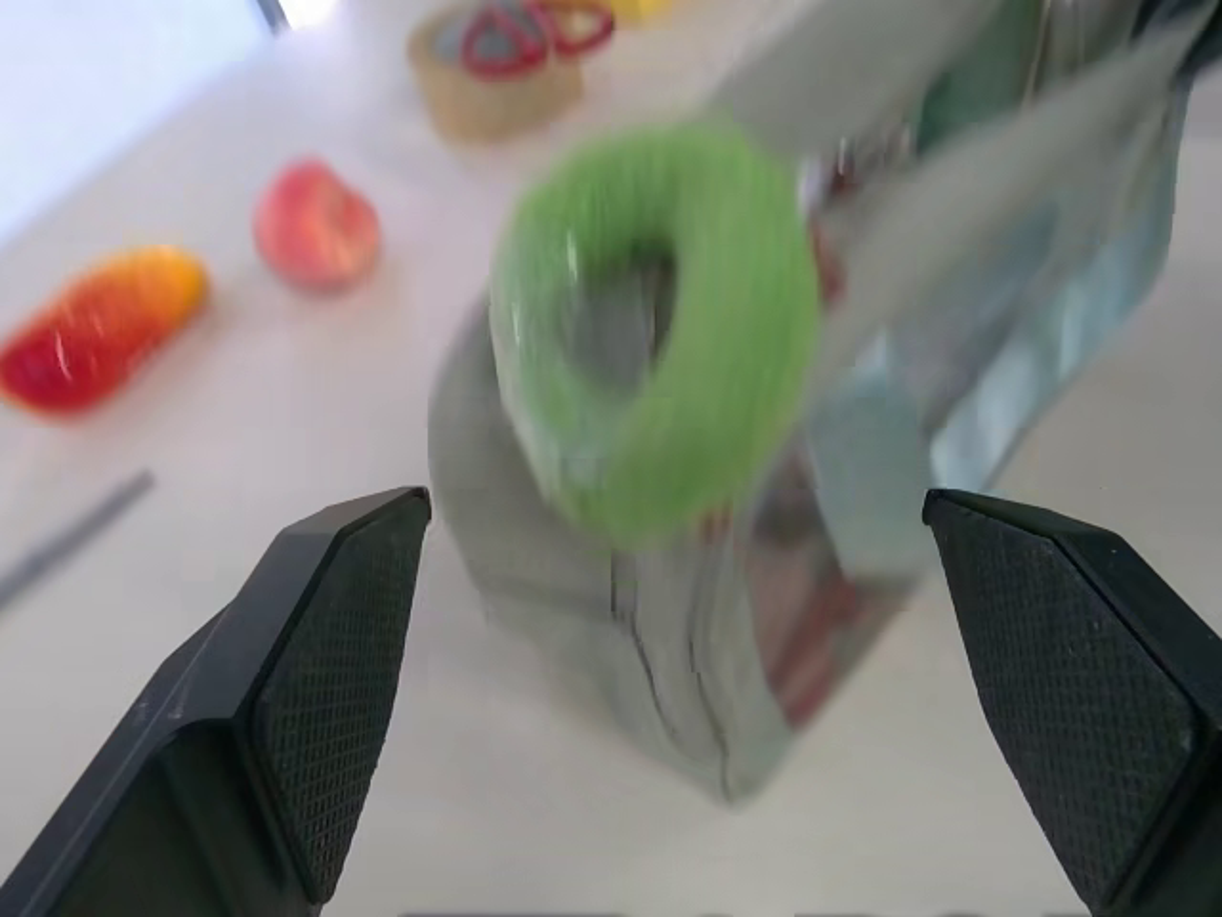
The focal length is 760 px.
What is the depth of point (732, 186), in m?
0.11
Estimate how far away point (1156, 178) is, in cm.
20.1
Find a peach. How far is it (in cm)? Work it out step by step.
Position in the image: (316, 228)
Opposite edges: (275, 272), (356, 191)
Span in the image = sqrt((356 - 275)^2 + (272 - 191)^2) = 115 px
Physical span: about 5.7 cm
Distance from the camera = focal length * physical span / span in the image = 760 * 5.7 / 115 = 37.7 cm
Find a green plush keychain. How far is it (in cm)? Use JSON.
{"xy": [634, 467], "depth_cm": 10.0}
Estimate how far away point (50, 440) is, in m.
0.36
